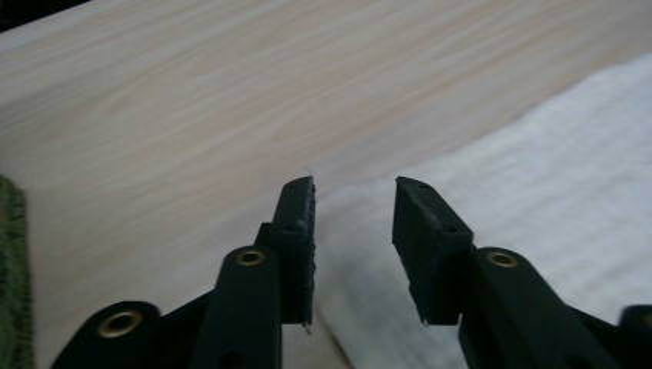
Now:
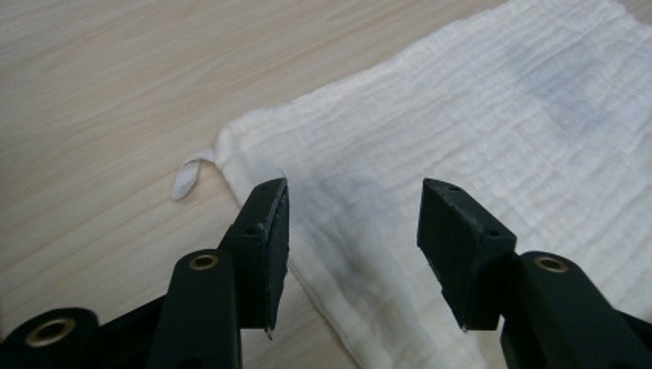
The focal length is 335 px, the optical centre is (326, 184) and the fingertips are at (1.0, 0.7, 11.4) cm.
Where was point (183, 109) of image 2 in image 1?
[256, 175]
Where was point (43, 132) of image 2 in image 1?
[103, 194]
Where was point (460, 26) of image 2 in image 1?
[614, 74]
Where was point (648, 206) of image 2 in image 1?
out of view
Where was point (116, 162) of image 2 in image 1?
[177, 241]
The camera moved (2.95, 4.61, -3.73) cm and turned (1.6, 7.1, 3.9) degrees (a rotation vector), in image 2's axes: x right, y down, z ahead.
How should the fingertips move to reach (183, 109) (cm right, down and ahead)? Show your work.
In image 1: (256, 175)
Lens distortion: small
Corrected for the turn = (256, 175) rotated by (-1.6, -7.1, -3.9) degrees = (211, 191)
Disparity in y = 191 - 109 = 82 px
Pixels from centre = 191 - 184 = 7 px
Depth = (focal length * move down - pixels from centre * move ahead) / disparity = (335 * 4.61 - 7 * (-3.73)) / 82 = (1544.35 - (-26.11)) / 82 = 1570.46 / 82 = 19.2 cm
Right of the camera = (x - centre x) * depth / focal length = (183 - 326) * 19.2 / 335 = -8.2 cm
Down from the camera = (y - centre y) * depth / focal length = (109 - 184) * 19.2 / 335 = -4.3 cm
From the fingertips = (right, down, depth) - fingertips = (-8.2, -4.3, 19.2) - (1.0, 0.7, 11.4) = (-9.2, -5.0, 7.8) cm
Between the fingers? no
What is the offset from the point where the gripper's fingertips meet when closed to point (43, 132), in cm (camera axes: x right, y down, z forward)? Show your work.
In image 1: (103, 194)
Lens distortion: small
Corrected for the turn = (103, 194) rotated by (-1.6, -7.1, -3.9) degrees = (39, 223)
Disparity in y = 223 - 132 = 91 px
Pixels from centre = 223 - 184 = 39 px
Depth = (focal length * move down - pixels from centre * move ahead) / disparity = (335 * 4.61 - 39 * (-3.73)) / 91 = (1544.35 - (-145.47)) / 91 = 1689.82 / 91 = 18.6 cm
Right of the camera: about -15.9 cm
Down from the camera: about -2.9 cm
From the fingertips = (right, down, depth) - fingertips = (-15.9, -2.9, 18.6) - (1.0, 0.7, 11.4) = (-16.9, -3.6, 7.2) cm
Between the fingers? no
